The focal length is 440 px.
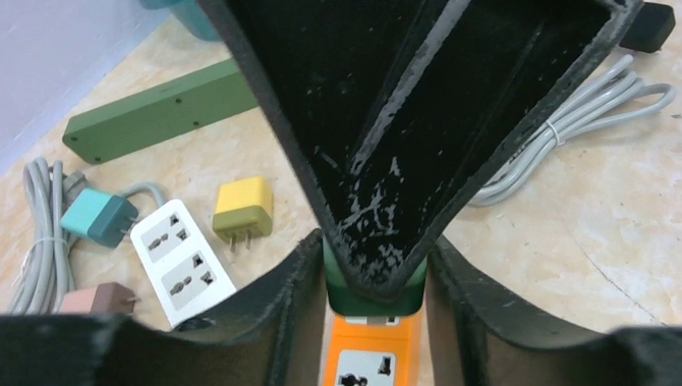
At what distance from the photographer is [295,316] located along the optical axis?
0.087 m

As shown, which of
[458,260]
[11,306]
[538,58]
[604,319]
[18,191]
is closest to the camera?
[538,58]

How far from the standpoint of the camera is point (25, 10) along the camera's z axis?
20.61 inches

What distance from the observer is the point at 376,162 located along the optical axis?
8.7cm

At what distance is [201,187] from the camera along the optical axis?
415mm

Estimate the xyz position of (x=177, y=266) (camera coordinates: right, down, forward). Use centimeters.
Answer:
(-11.9, 5.4, 33.3)

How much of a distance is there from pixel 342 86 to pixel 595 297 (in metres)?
0.256

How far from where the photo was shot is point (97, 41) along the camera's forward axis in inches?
23.36

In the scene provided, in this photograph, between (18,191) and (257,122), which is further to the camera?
(18,191)

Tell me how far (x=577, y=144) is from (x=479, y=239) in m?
0.112

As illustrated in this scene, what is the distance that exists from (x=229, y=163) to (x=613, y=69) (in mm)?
333

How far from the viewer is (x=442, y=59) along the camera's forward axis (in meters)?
0.074

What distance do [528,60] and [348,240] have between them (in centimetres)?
5.1

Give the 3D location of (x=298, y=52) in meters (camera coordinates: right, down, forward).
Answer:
(-0.007, -0.024, 0.077)

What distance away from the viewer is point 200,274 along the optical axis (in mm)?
322

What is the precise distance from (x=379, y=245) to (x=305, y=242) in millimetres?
41

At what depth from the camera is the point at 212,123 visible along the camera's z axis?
0.463m

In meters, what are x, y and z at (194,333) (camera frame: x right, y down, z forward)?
(-0.022, 0.021, 0.067)

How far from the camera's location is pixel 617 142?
1.036ft

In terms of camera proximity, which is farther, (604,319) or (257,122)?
(257,122)

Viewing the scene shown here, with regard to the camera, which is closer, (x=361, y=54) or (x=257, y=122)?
(x=361, y=54)

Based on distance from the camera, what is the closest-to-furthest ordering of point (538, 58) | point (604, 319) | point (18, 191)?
1. point (538, 58)
2. point (604, 319)
3. point (18, 191)
